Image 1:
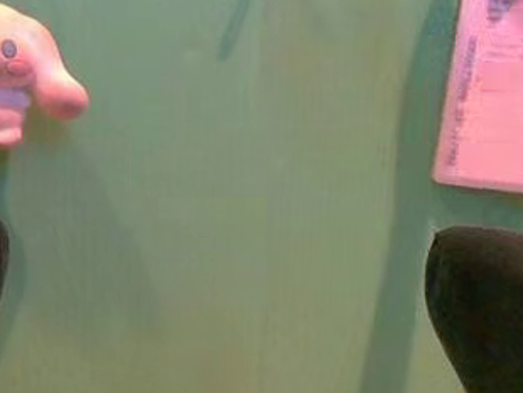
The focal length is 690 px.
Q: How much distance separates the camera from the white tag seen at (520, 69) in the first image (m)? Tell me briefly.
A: Somewhere near 0.25 meters.
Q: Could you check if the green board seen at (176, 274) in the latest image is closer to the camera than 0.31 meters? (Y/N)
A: Y
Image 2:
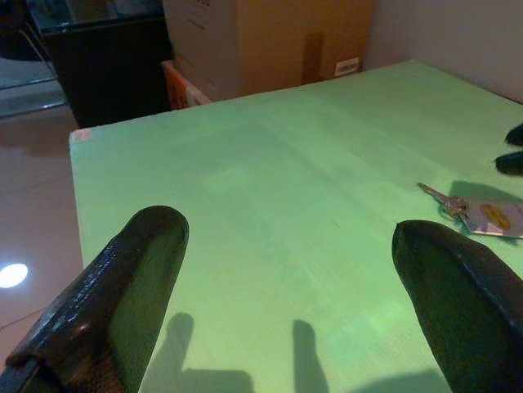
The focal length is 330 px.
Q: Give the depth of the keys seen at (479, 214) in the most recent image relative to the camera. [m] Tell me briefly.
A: About 0.30 meters.
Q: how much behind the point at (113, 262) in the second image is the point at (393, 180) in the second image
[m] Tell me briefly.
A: Just about 0.27 meters.
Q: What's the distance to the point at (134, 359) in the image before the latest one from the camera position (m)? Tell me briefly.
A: Maybe 0.22 meters.
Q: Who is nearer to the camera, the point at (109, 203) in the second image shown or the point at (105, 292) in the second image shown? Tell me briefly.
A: Looks like the point at (105, 292) in the second image shown.
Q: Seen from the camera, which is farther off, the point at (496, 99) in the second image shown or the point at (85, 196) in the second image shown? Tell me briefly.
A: The point at (496, 99) in the second image shown is farther.
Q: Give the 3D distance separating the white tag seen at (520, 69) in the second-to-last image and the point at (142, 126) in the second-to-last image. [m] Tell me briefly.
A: Close to 0.14 meters.
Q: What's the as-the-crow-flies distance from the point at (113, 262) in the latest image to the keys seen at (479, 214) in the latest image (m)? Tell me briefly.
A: Looks like 0.32 meters.
